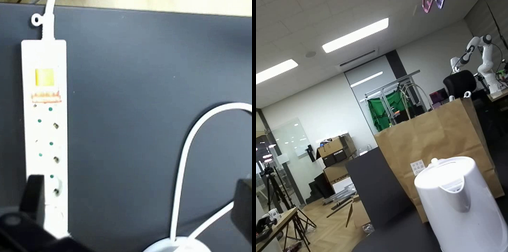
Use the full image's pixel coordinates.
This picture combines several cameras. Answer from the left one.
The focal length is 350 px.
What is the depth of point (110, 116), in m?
0.45
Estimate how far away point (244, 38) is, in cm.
45.0
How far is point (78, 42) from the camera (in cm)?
42.4
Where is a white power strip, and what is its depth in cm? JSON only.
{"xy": [46, 138], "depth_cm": 42.6}
